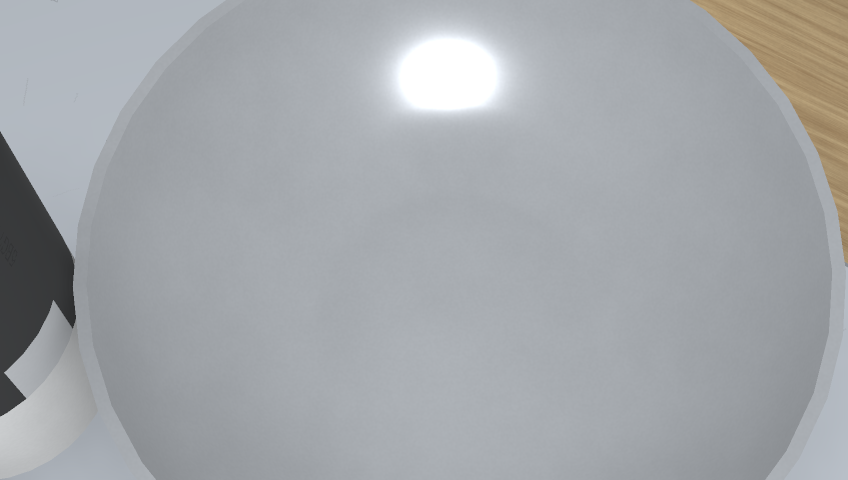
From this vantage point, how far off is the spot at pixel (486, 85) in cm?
38
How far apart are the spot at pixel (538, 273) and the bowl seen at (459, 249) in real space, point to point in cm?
2
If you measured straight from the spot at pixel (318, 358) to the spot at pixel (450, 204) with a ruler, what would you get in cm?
5
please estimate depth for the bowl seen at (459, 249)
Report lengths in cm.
37
